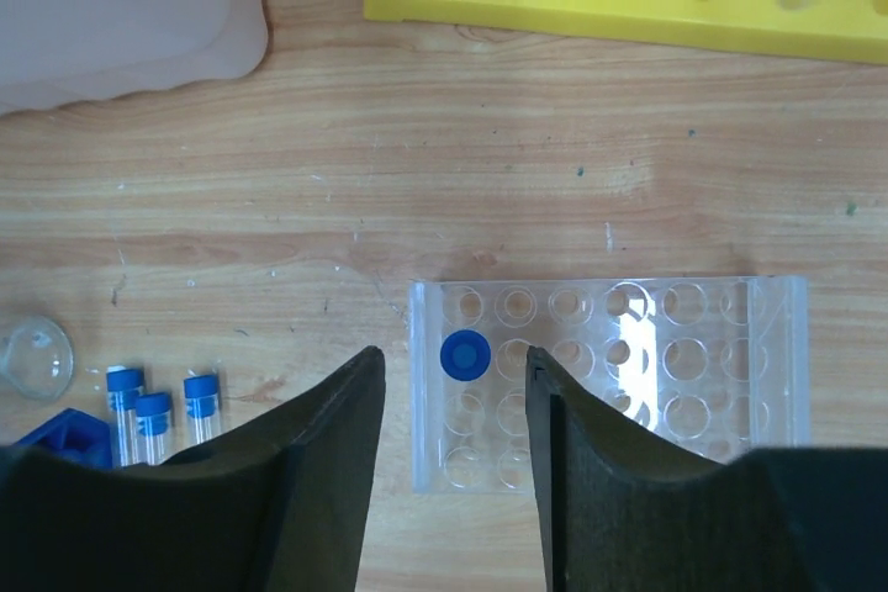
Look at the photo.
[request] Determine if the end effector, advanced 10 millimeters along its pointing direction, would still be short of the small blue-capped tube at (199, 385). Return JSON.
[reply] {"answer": true}
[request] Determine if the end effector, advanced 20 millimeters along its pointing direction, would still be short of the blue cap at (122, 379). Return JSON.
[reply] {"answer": true}
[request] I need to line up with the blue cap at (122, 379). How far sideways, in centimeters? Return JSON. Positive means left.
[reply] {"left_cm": 14.9}
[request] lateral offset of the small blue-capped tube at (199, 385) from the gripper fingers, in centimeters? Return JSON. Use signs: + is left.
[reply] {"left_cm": 11.3}
